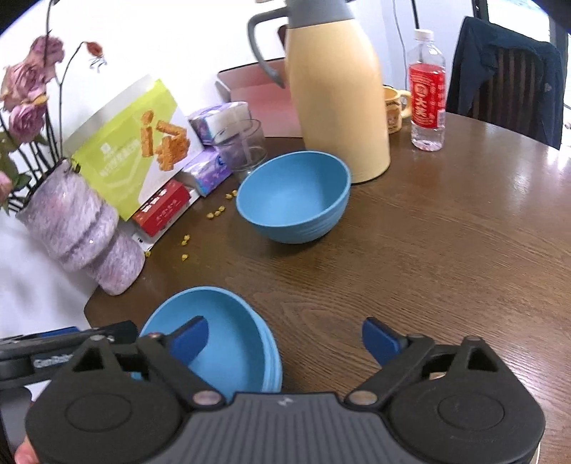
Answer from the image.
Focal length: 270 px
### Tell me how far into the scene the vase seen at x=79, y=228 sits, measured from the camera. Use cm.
28.9 cm.

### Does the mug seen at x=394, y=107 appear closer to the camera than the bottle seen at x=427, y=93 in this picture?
Nope.

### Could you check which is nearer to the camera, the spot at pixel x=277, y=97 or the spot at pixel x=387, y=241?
The spot at pixel x=387, y=241.

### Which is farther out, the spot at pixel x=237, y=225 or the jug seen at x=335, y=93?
The spot at pixel x=237, y=225.

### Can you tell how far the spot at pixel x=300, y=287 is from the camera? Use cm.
32.2 cm.

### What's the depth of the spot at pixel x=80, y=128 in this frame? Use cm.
30.8 cm.

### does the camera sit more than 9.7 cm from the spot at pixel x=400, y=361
Nope.

